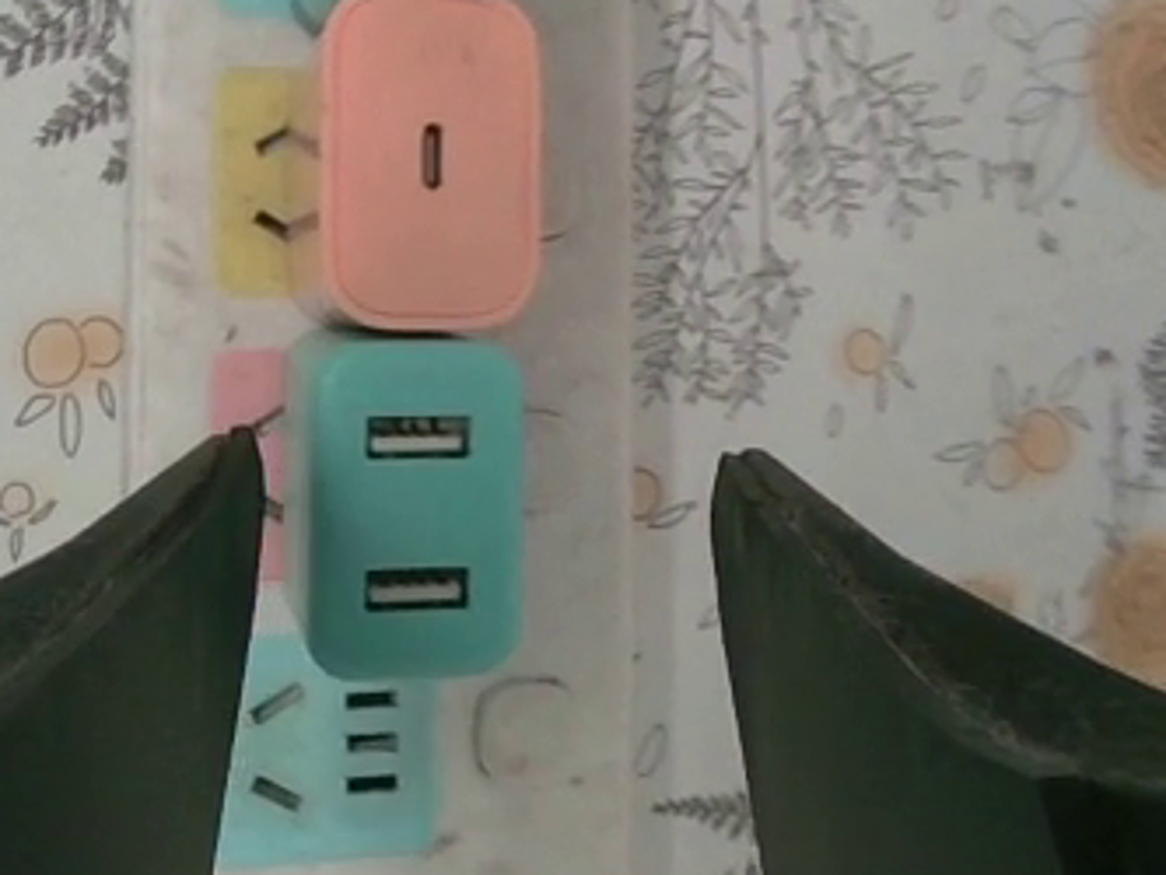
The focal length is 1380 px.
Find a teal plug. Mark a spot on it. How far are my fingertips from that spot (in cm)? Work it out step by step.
Where the fingertips would meet: pixel (484, 476), depth ≈ 14.9 cm
Teal plug: pixel (404, 512), depth ≈ 16.2 cm
Forward = object depth - fingertip depth = 16.2 - 14.9 = 1.3 cm
Right of the fingertips ≈ -1.0 cm
Down from the fingertips ≈ 0.6 cm
Total distance = sqrt(forward^2 + right^2 + down^2) = sqrt(1.3^2 + (-1.0)^2 + 0.6^2) = 1.7 cm
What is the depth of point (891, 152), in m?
0.264
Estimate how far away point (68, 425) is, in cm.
22.7
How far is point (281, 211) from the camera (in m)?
0.206
